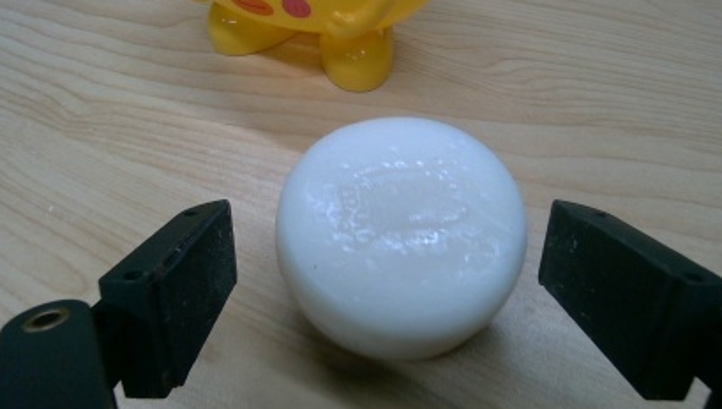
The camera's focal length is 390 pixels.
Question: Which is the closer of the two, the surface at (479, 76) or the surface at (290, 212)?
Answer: The surface at (290, 212)

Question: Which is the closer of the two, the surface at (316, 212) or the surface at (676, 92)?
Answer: The surface at (316, 212)

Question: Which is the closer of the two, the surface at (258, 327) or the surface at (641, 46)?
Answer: The surface at (258, 327)

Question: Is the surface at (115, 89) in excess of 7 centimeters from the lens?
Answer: Yep

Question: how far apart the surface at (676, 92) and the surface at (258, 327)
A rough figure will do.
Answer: 19 centimeters

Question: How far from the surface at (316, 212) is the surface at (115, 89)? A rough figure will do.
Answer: 13 centimeters

